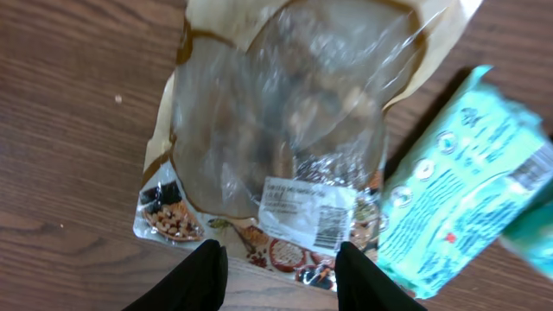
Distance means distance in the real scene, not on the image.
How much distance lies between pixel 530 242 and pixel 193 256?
0.576 feet

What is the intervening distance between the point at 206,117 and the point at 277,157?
3.8cm

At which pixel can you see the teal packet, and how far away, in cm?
(457, 190), 15.6 cm

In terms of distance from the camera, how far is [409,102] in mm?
165

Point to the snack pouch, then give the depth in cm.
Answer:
(276, 112), 12.5 cm

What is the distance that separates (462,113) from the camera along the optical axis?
146mm

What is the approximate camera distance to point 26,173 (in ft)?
0.603

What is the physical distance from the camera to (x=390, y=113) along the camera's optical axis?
0.167m

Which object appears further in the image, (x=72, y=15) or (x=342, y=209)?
(x=72, y=15)

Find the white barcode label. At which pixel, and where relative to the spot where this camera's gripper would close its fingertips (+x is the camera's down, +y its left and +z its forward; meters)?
(308,205), offset (-0.012, -0.015, 0.031)

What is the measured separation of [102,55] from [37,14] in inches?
1.54

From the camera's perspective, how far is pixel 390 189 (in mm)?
157

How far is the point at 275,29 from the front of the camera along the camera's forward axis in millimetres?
118

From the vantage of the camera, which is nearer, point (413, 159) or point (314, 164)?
point (314, 164)

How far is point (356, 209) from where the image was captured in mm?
128

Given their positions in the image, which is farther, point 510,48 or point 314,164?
point 510,48

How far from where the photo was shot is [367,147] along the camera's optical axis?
127mm

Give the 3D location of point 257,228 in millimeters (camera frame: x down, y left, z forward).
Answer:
(33, 9, 130)

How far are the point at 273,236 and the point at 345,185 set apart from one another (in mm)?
40

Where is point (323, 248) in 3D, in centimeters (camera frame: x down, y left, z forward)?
(4.2, -2.1, 12.7)
